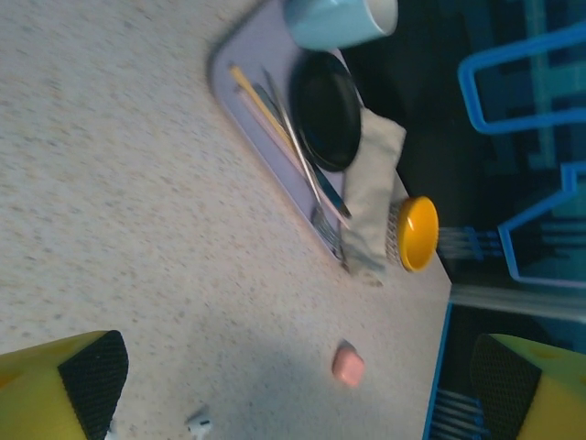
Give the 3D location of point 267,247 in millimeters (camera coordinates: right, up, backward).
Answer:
(-27, -30, -389)

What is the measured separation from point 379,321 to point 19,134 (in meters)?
0.55

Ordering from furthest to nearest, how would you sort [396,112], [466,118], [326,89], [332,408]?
1. [396,112]
2. [466,118]
3. [332,408]
4. [326,89]

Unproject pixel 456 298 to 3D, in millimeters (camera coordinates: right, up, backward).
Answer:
(435, -210, -944)

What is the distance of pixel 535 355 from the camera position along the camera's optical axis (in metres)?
0.07

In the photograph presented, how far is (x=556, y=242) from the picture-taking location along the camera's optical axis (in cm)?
67.4

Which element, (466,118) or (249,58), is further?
(466,118)

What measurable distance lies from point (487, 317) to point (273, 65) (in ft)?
2.74

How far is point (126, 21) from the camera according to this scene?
0.27 m

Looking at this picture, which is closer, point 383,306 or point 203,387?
point 203,387

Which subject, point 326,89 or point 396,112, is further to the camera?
point 396,112

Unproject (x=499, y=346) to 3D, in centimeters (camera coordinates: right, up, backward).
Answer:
(4.8, -2.9, -8.2)

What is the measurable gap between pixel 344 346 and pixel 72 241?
392 millimetres

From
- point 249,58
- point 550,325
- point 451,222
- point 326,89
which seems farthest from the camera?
point 550,325

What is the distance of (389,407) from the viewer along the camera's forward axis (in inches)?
24.95

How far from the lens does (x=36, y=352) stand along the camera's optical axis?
7.5 centimetres

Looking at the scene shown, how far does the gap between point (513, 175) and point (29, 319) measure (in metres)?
0.65

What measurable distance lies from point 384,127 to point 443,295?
535 mm

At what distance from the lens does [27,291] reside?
0.720 ft

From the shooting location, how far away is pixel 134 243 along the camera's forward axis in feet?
0.90

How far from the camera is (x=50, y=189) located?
230 millimetres

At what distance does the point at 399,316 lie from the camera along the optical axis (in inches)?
26.30

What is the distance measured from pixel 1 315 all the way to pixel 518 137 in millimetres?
618
